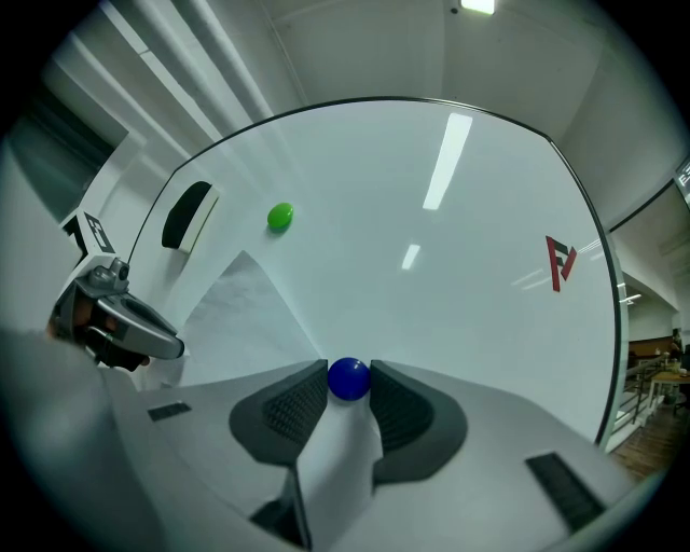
From the camera's point of view, is the blue magnet or pixel (x=412, y=402) farther away?
It's the blue magnet.
Depth estimate for pixel (x=375, y=375), please.
Maybe 0.097 m.
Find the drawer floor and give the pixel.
I can't find the drawer floor in this picture.
the depth at pixel (x=271, y=222)?
Pixel (x=271, y=222) sits about 0.150 m away.
